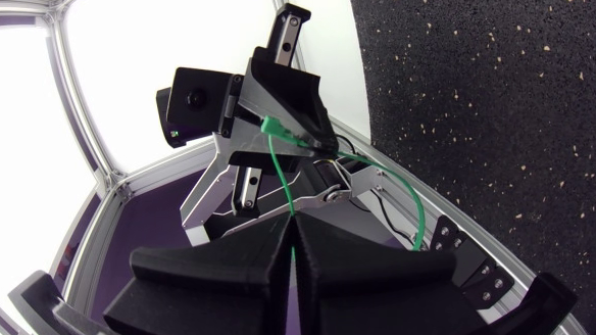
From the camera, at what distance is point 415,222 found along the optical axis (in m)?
0.365

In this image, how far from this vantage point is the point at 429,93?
26.0 cm

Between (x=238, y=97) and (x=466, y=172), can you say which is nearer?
(x=238, y=97)

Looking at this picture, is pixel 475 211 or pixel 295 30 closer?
pixel 295 30

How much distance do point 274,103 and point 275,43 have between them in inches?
2.86

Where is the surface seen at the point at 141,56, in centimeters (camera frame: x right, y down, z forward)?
(-48.4, -33.4, 53.4)

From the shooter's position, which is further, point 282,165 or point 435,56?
point 435,56

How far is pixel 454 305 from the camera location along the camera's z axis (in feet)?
0.100

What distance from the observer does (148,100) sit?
0.607 m

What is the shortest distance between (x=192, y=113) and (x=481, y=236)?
1.155 ft

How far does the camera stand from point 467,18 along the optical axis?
5.92 inches

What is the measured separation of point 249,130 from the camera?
0.122 metres

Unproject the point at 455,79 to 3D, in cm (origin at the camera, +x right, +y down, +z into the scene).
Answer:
(18.2, -9.8, 20.8)

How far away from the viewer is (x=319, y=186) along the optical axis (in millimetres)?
425

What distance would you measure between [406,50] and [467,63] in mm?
101

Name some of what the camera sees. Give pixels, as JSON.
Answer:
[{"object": "tie", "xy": [272, 127]}]

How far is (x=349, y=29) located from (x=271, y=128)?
1.317 ft

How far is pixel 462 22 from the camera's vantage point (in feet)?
0.522
